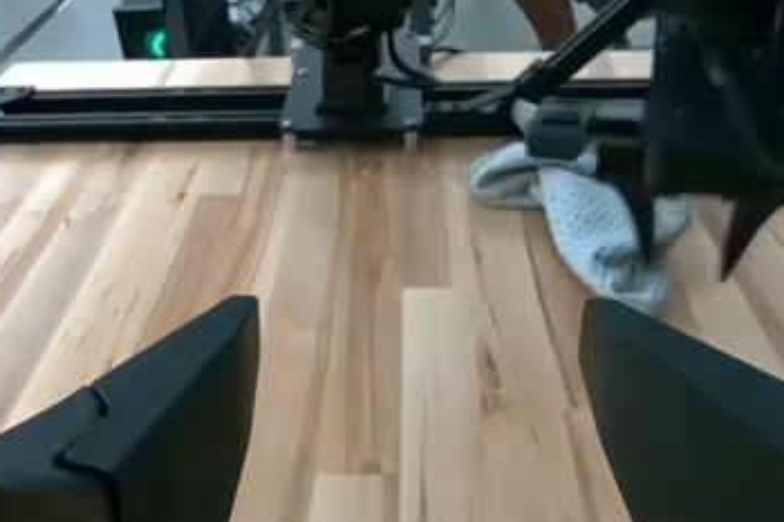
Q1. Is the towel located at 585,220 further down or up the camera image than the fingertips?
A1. Up.

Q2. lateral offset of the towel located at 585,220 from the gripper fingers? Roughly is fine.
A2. Right 14cm.

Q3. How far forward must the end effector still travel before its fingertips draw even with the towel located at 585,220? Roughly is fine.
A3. 37cm.

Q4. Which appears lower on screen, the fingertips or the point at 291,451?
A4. The point at 291,451.

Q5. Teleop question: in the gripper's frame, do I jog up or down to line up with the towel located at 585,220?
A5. Down.

